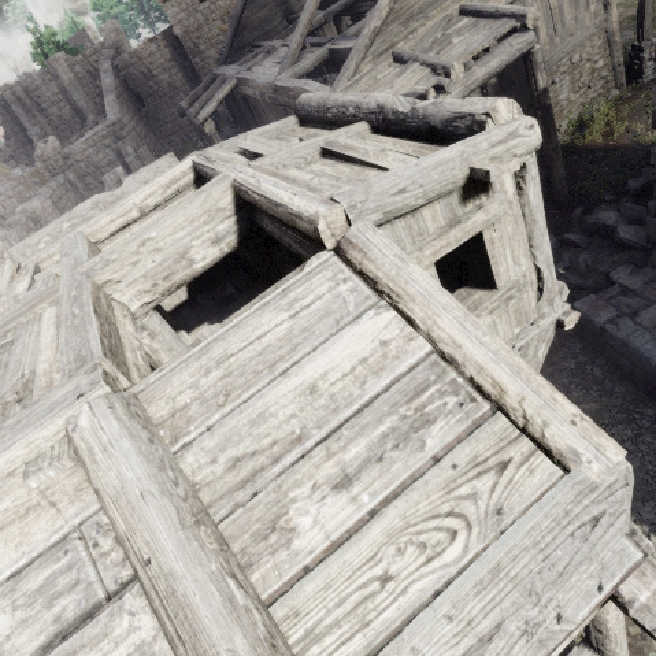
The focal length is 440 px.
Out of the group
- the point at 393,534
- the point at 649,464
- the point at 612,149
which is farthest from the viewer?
the point at 612,149

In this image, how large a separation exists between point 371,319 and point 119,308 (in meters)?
3.32

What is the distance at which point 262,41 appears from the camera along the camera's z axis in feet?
69.3

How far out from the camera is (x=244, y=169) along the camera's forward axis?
543cm

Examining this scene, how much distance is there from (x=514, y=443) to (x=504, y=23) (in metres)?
11.6

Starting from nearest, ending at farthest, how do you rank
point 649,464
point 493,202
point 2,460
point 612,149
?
point 2,460 → point 493,202 → point 649,464 → point 612,149

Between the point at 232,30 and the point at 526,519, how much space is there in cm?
2515

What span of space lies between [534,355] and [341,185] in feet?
12.4

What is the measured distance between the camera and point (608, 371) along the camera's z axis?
10278 mm

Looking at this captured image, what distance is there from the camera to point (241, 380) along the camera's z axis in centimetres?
335

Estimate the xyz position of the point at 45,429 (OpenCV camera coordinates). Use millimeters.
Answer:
(-2053, 731, 3142)

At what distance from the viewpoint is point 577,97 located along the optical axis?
583 inches

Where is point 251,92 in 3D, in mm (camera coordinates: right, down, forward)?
(-3161, -9681, 17482)

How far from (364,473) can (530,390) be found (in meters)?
1.25

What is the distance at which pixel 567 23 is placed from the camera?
13.3m

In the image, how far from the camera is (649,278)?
33.7ft

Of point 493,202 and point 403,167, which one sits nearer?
point 403,167

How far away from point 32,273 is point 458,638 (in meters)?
6.75

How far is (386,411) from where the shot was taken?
10.4 feet

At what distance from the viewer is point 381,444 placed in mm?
3076

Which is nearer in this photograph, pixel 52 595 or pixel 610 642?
pixel 52 595

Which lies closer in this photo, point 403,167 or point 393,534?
point 393,534

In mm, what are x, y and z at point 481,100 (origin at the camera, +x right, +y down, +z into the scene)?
(1576, -2352, 4489)
